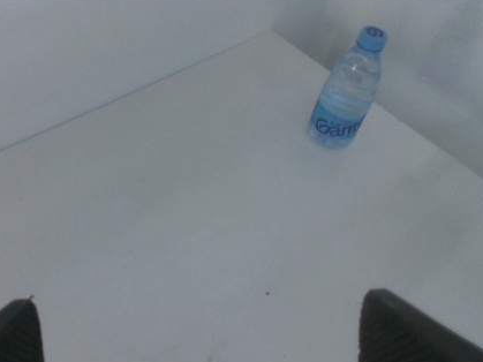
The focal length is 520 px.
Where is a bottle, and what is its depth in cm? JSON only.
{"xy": [349, 88], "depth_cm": 61.9}
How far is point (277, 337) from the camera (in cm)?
54.0
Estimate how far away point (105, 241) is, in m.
0.605
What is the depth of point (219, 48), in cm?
81.2
